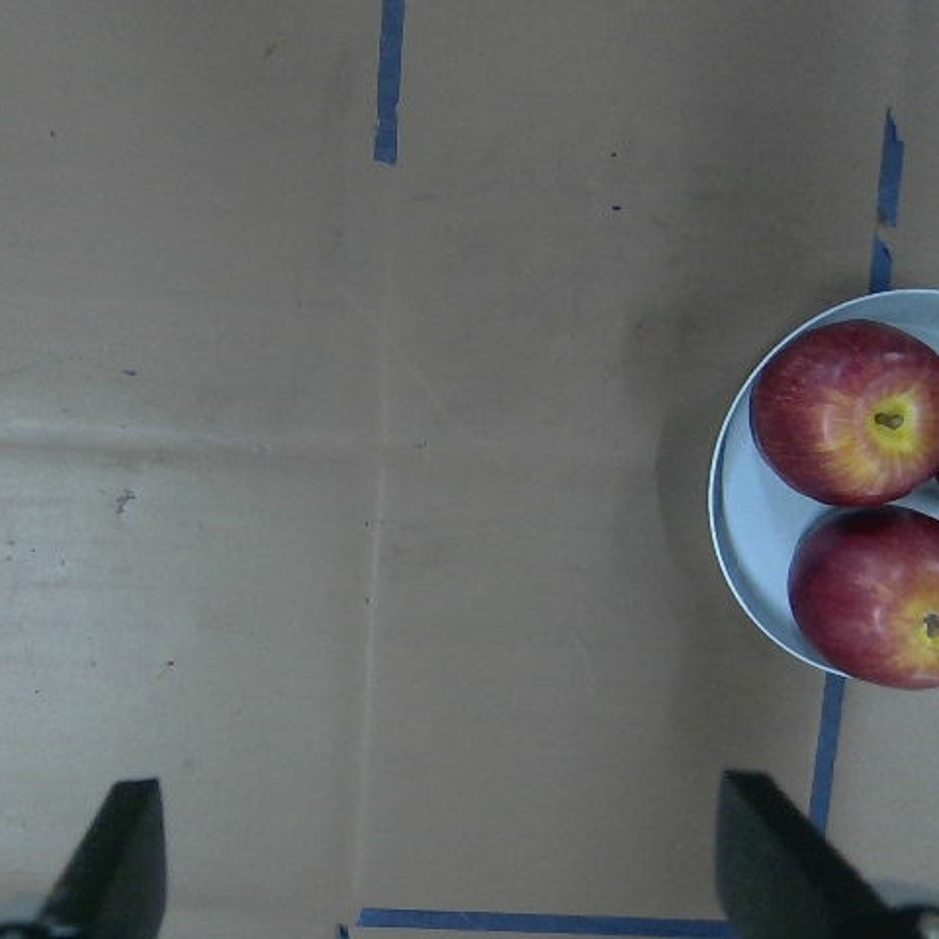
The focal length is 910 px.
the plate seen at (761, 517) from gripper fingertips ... 13 inches
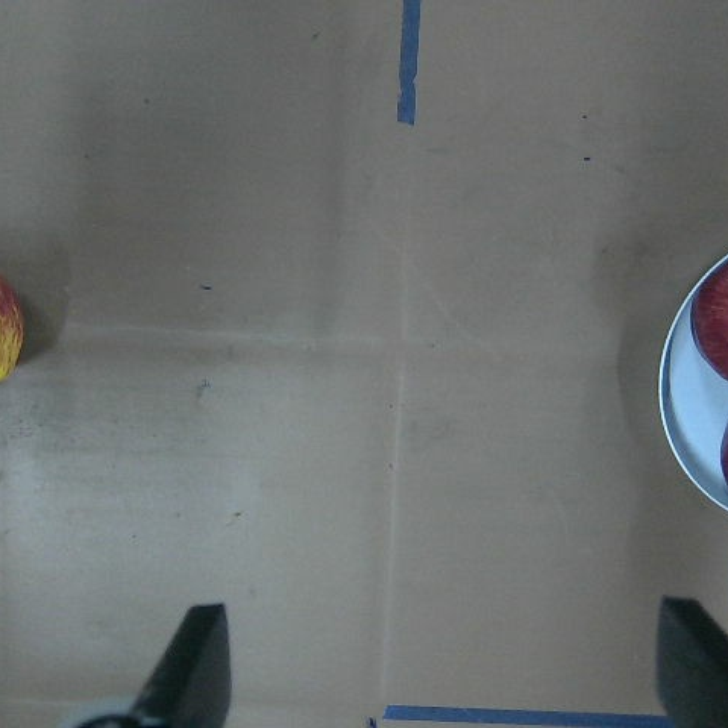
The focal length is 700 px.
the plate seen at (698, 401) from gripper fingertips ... 13 inches
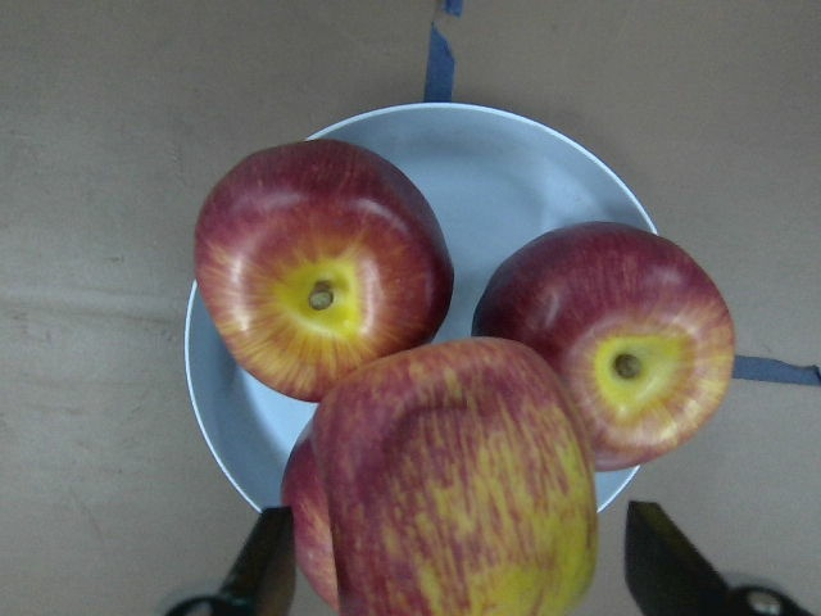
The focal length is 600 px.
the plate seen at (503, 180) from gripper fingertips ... 5 inches
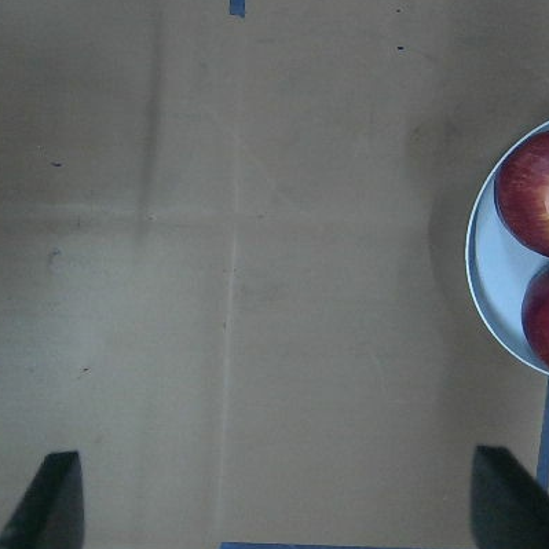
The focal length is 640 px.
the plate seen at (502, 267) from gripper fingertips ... 13 inches
